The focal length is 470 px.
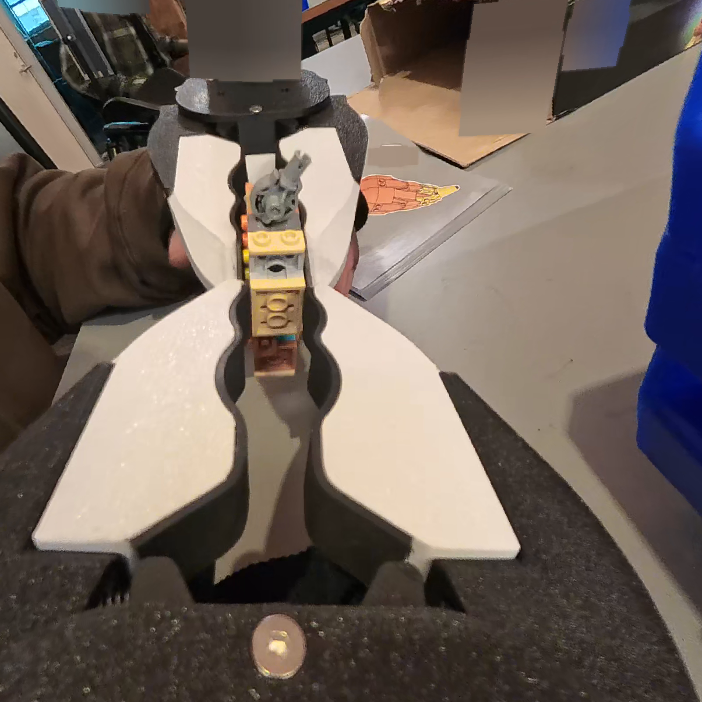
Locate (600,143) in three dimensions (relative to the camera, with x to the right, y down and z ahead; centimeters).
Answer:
(15.6, -13.6, 32.3)

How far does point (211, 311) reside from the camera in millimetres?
107

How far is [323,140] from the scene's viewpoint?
193 millimetres

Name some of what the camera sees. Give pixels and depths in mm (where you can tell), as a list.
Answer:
- flat printed sheet (416,208): 329 mm
- opened cardboard box (507,50)

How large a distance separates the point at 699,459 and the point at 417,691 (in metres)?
0.11

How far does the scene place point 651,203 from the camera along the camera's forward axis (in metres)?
0.27

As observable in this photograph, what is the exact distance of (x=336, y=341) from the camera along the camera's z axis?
0.10 m

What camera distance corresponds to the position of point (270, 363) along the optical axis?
15.4cm

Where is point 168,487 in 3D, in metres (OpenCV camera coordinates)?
(-0.028, 0.020, 0.068)

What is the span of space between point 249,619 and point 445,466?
3.9 cm

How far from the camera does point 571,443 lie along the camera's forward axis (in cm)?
19.5

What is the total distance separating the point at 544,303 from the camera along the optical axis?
245mm

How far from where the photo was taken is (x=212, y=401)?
8.4 cm

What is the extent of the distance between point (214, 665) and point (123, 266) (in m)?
0.32
